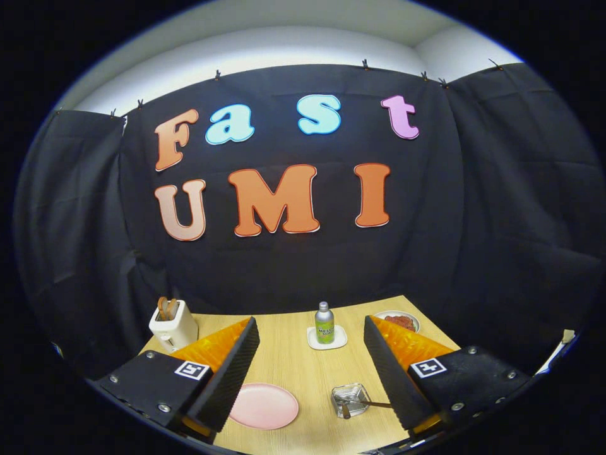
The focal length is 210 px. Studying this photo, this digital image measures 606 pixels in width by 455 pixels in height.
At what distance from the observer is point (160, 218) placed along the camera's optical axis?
83.3cm

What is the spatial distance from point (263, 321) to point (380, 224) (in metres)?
0.672

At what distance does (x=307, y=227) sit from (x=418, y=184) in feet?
1.763

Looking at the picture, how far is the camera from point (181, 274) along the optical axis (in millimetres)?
896

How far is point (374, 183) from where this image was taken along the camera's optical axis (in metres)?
0.797

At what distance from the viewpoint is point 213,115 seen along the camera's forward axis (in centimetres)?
72.9

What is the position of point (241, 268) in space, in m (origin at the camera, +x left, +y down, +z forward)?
(0.276, 0.209, 0.879)

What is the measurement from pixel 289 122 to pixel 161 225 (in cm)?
79.1

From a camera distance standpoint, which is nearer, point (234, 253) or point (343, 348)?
point (343, 348)

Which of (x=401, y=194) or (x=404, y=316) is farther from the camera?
(x=401, y=194)

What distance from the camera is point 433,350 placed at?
0.074 m

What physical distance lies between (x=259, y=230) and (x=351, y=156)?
1.661ft

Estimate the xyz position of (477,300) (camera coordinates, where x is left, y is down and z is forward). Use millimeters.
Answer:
(-836, 392, 664)

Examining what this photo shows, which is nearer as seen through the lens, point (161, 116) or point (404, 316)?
point (404, 316)

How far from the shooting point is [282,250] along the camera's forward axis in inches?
33.82

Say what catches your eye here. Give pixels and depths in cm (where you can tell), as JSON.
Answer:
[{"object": "pink plate", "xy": [264, 406]}, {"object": "wire cutlery holder", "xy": [350, 399]}, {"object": "white square coaster", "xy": [339, 339], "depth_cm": 59.8}, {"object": "white toaster", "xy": [173, 325], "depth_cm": 48.3}, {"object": "wooden table", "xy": [294, 373], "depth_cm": 45.9}, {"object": "small dish", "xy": [398, 321]}]

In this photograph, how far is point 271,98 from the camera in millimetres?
716

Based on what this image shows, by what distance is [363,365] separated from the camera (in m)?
0.460
